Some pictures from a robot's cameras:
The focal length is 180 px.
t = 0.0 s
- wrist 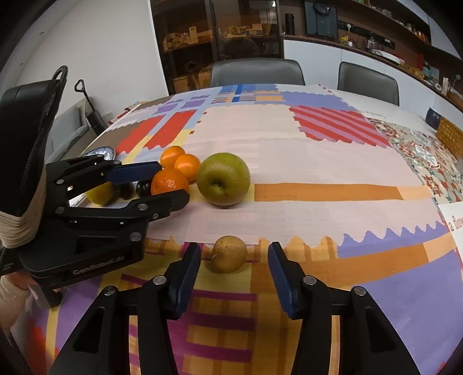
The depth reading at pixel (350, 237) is 5.2 inches.
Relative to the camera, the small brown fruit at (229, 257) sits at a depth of 4.5 inches.
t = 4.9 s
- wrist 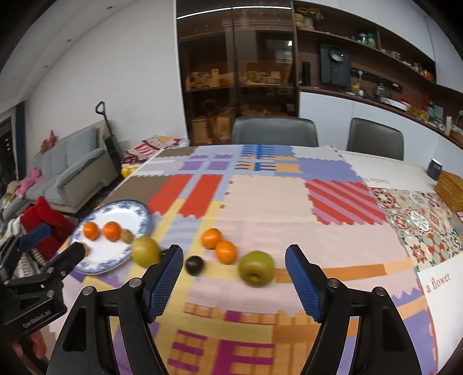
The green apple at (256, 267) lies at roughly 7.8 inches from the camera.
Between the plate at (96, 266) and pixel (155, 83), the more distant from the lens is pixel (155, 83).
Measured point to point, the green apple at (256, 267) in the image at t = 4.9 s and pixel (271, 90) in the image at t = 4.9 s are 53.8 inches apart.
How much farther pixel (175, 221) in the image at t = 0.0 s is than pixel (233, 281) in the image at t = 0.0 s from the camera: 1.7 inches.
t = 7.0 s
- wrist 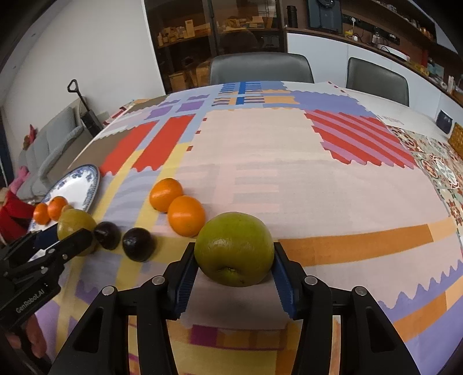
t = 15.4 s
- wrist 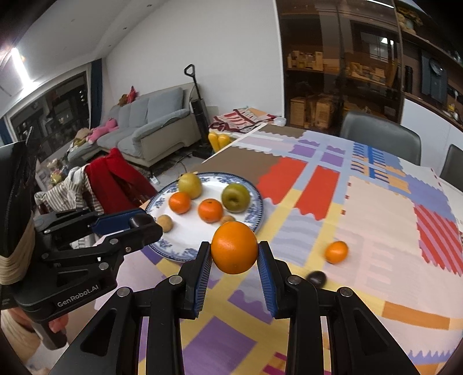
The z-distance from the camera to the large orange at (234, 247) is 3.9 inches.
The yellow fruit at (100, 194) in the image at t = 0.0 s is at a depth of 6.8 inches.
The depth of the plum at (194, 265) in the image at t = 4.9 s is 9.0 inches.
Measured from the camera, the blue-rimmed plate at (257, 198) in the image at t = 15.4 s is 12.3 inches away.
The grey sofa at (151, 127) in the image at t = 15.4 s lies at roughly 59.8 inches from the camera.
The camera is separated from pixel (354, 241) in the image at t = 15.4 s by 9.0 inches.
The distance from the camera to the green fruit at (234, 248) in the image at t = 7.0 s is 3.5 inches.
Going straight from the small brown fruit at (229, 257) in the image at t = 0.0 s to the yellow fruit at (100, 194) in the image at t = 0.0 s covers 7.0 inches.
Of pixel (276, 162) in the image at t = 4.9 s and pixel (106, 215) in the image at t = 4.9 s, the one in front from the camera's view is pixel (106, 215) in the image at t = 4.9 s.
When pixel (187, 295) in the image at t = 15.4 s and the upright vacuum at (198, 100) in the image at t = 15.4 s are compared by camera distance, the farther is the upright vacuum at (198, 100) in the image at t = 15.4 s.
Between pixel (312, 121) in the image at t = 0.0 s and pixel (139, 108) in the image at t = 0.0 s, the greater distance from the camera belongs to pixel (139, 108) in the image at t = 0.0 s.
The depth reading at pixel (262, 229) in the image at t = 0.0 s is 5.9 inches.
